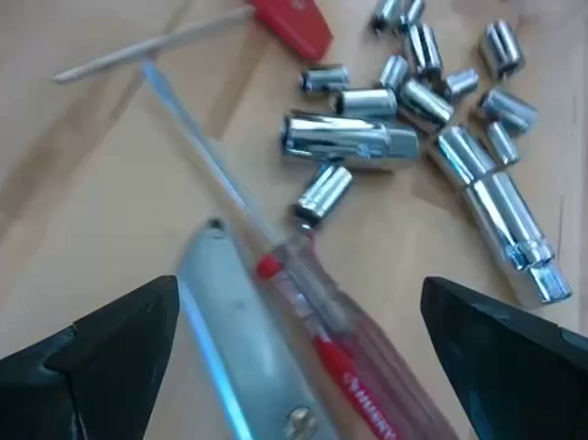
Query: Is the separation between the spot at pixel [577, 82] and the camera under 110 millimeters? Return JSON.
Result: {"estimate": false}
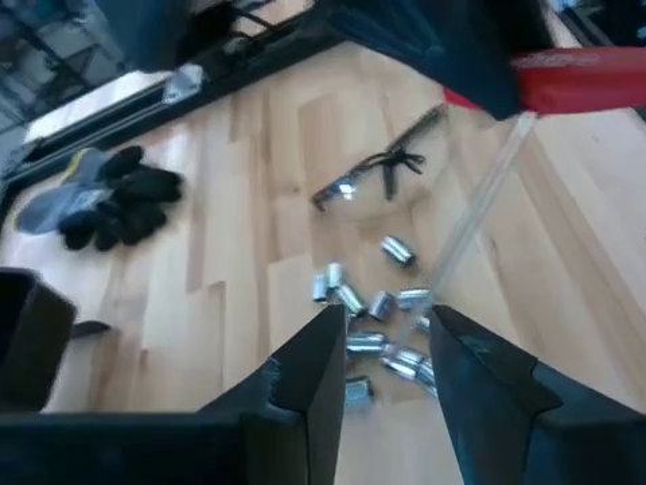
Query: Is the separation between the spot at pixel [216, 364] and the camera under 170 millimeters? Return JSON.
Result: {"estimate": false}
